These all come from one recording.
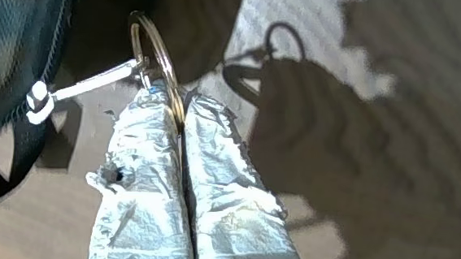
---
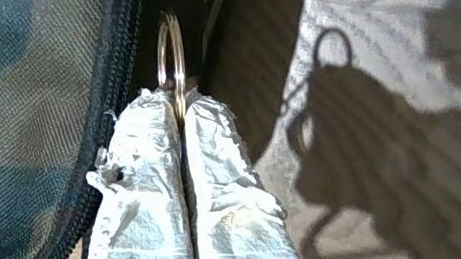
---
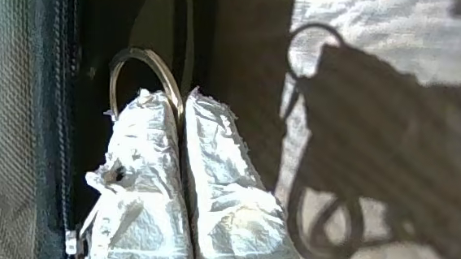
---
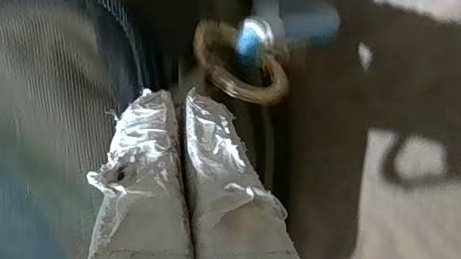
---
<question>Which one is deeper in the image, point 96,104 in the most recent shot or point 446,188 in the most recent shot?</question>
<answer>point 446,188 in the most recent shot</answer>
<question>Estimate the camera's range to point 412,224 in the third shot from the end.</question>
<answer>0.297 m</answer>
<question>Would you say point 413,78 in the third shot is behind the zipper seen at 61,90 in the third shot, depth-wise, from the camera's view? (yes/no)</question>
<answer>yes</answer>
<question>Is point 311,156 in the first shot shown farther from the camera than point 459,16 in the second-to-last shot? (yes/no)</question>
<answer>yes</answer>
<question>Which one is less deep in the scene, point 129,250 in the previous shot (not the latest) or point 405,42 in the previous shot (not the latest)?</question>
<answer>point 129,250 in the previous shot (not the latest)</answer>
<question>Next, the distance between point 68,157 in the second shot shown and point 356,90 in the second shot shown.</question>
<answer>0.182 m</answer>
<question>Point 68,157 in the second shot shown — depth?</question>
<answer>0.147 m</answer>
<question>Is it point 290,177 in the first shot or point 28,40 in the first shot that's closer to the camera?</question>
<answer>point 28,40 in the first shot</answer>
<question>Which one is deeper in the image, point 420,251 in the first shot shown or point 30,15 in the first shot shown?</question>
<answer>point 420,251 in the first shot shown</answer>
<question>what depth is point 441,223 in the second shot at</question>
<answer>0.294 m</answer>
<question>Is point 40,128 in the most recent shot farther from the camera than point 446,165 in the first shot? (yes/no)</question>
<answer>no</answer>
